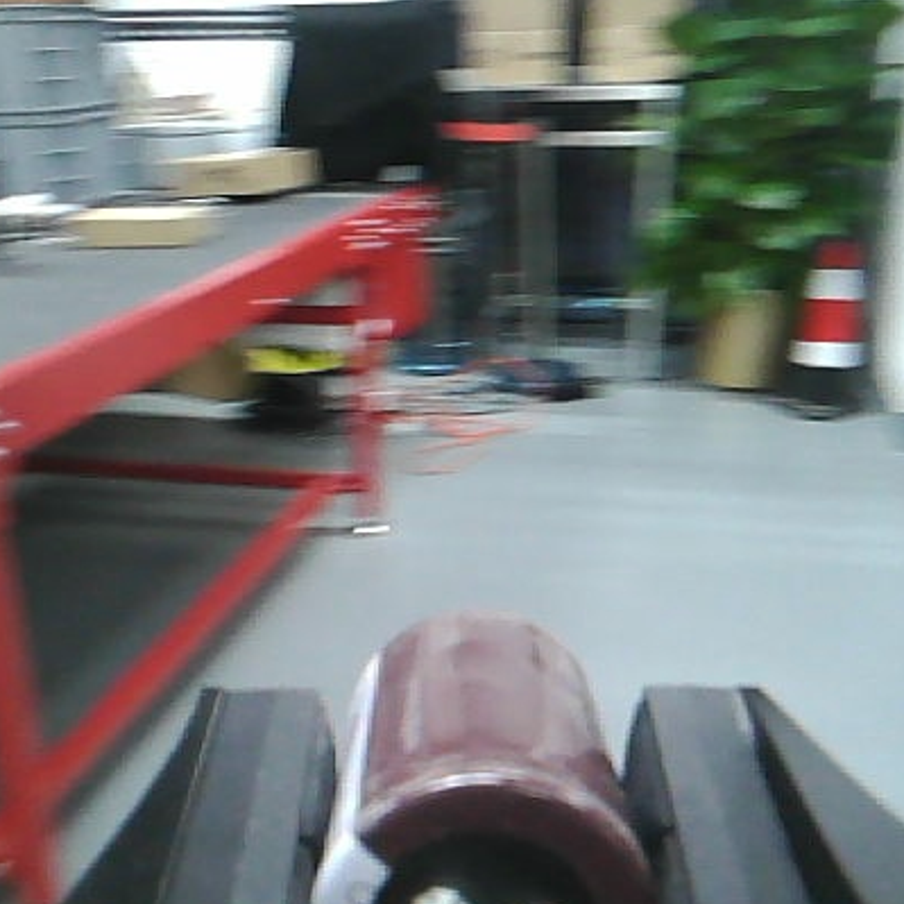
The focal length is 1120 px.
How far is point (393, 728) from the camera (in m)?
0.10
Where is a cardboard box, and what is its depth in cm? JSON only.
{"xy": [118, 227], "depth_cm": 130.1}
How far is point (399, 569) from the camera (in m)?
2.46
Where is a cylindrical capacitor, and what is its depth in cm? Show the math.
Position in the image: (481, 896)
Edges: (331, 829), (628, 829)
Size in pixels = 628 - 331 = 297 px
Actual size ≈ 2.4 cm
Depth = focal length · actual size / size in pixels = 1120 · 2.4 / 297 = 9.1 cm
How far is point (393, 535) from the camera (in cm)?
261.6
